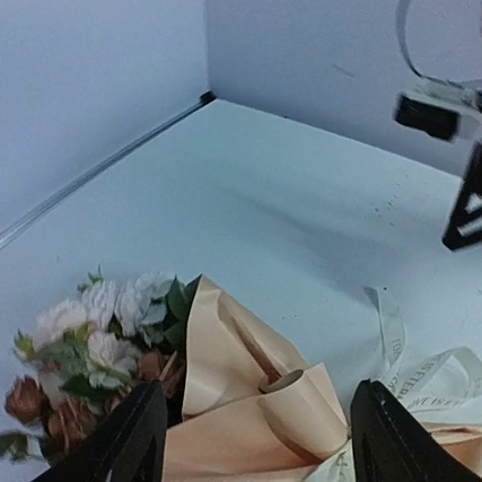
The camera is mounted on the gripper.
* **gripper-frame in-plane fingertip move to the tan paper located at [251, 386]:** 1.0 centimeters left, then 14.2 centimeters down
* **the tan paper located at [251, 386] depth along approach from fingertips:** 11.3 centimeters
